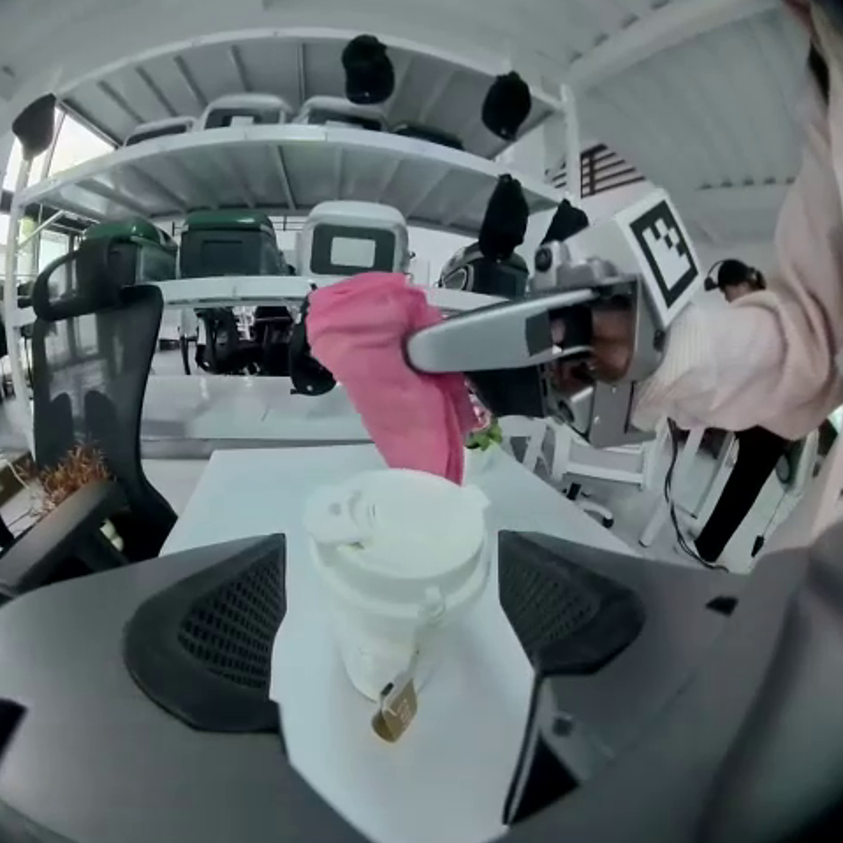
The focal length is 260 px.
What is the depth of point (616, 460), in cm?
96.5
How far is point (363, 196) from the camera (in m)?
0.891
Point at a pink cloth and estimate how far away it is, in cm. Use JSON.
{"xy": [417, 417], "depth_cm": 15.6}
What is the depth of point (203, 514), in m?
0.329
